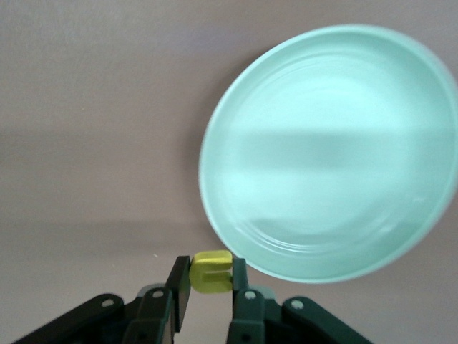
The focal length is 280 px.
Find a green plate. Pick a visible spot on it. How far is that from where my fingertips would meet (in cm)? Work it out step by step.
Where the fingertips would meet: pixel (212, 274), depth ~ 16.4 cm
Green plate: pixel (328, 151), depth ~ 22.5 cm
Forward = object depth - fingertip depth = 22.5 - 16.4 = 6.1 cm
Right of the fingertips ~ 9.0 cm
Down from the fingertips ~ -7.7 cm
Total distance = sqrt(forward**2 + right**2 + down**2) = sqrt(6.1**2 + 9.0**2 + (-7.7)**2) = 13.3 cm
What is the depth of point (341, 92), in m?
0.209
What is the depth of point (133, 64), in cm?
19.9
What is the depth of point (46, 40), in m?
0.191
